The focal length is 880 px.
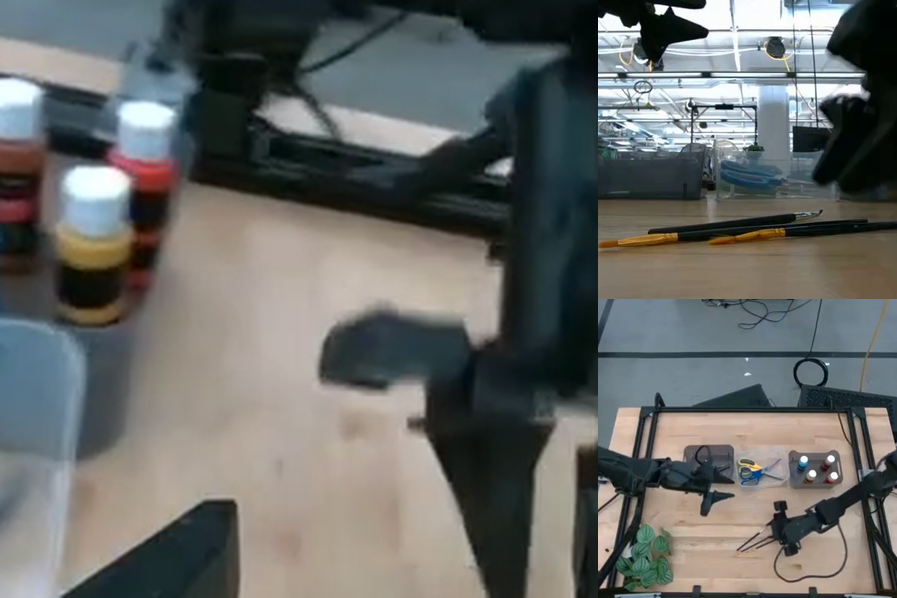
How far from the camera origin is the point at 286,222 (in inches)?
23.83

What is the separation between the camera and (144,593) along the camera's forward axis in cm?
7.6

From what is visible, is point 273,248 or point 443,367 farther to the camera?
point 273,248

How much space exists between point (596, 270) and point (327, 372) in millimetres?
91

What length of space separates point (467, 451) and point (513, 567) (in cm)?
4.1

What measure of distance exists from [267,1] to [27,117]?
0.588 feet

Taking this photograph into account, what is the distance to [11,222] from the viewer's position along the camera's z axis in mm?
470

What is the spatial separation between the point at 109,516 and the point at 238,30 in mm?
324

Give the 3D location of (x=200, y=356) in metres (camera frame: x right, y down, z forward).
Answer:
(-0.053, 0.032, 0.475)

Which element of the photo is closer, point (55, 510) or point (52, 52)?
point (55, 510)

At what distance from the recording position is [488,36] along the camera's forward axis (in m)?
0.333

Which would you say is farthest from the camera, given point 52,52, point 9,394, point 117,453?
point 52,52

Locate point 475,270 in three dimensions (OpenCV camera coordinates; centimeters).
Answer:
(12.1, -1.9, 60.0)

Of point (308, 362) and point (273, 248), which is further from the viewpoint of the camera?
point (273, 248)

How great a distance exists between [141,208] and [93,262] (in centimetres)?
6.7

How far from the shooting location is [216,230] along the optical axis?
1.912ft

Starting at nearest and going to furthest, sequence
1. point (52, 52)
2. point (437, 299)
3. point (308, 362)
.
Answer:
point (308, 362), point (437, 299), point (52, 52)

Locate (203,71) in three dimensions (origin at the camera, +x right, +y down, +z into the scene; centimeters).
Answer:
(-6.3, -14.9, 59.3)

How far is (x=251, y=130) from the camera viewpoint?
62.6 cm

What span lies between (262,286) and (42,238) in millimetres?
132

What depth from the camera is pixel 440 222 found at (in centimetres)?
63.1

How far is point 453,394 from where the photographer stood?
0.278 m

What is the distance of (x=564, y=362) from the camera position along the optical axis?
0.901 feet
